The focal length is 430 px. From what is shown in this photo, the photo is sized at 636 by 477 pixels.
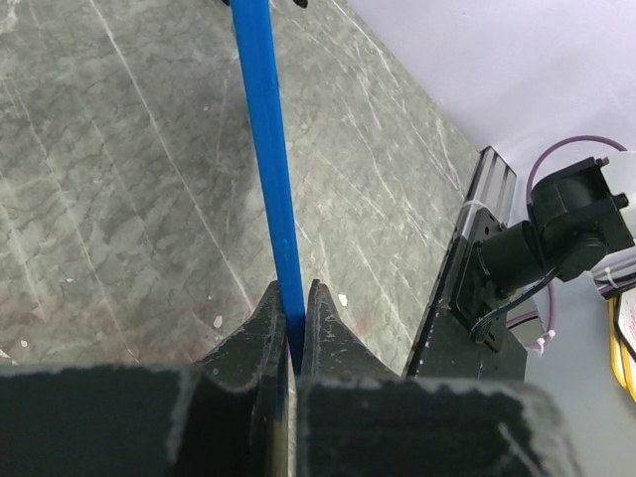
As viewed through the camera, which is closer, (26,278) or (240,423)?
(240,423)

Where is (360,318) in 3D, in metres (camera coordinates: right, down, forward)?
(0.033, 0.062, 0.330)

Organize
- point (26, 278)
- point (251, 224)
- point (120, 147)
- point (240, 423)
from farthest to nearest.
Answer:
point (251, 224)
point (120, 147)
point (26, 278)
point (240, 423)

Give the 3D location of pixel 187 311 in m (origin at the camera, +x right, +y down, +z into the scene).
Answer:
(-0.075, 0.042, 0.248)

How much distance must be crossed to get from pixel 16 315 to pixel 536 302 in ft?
1.719

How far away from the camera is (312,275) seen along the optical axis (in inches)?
12.65

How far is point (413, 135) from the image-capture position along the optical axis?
0.540m

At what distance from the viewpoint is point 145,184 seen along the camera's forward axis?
10.63 inches

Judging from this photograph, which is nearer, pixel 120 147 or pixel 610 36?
pixel 120 147

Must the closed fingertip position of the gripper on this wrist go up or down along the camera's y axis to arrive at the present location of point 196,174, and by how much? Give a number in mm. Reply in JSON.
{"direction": "up", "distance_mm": 63}

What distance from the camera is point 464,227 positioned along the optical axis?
19.71 inches

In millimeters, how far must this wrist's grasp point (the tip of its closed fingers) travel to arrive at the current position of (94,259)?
140

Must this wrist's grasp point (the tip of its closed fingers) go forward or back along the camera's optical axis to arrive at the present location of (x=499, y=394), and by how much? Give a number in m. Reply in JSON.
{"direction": "back", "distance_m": 0.116}

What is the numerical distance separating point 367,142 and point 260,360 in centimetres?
40.7

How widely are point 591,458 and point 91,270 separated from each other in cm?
50.0

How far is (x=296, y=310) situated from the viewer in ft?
0.349

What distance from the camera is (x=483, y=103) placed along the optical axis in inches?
25.85

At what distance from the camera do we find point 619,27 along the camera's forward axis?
537mm

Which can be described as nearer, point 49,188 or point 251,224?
point 49,188

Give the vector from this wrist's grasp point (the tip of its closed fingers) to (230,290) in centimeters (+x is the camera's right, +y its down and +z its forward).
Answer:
(-5.1, 1.5, 12.2)

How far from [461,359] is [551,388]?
5.88 inches

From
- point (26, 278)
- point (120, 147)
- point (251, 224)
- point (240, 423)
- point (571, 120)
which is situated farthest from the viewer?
point (571, 120)

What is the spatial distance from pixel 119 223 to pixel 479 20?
1.862 feet

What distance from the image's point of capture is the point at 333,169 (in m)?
0.399

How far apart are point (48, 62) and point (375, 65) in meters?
0.406

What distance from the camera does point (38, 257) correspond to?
0.213 meters

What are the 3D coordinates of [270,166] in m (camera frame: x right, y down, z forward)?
(-0.009, -0.014, 0.085)
